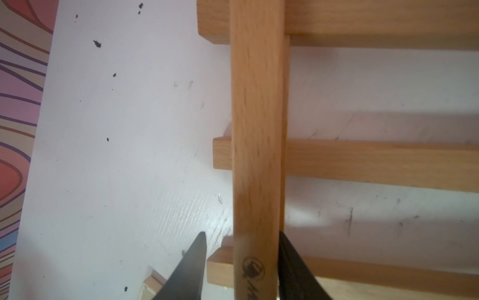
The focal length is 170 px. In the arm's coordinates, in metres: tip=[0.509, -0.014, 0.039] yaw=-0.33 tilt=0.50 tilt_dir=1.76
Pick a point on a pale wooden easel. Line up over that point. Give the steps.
Pale wooden easel: pixel (260, 27)
Where the gripper would land: (240, 242)
Error right in the image ≈ 0.014 m
Error up in the image ≈ 0.096 m
Image right, in the arm's axes = (cos(yaw), sin(yaw)) = (cos(-0.33), sin(-0.33)) = (0.946, -0.324)
Image up, in the arm's axes = (-sin(yaw), cos(yaw)) = (0.324, 0.946)
Move = error right × image right + error up × image up = 0.014 × (0.946, -0.324) + 0.096 × (0.324, 0.946) = (0.044, 0.086) m
New position = tip + move = (0.509, -0.014) + (0.044, 0.086) = (0.553, 0.072) m
Length of the move = √(0.044² + 0.086²) = 0.097 m
Lined up before the move (within 0.02 m)? 0.097 ≥ 0.02, so no
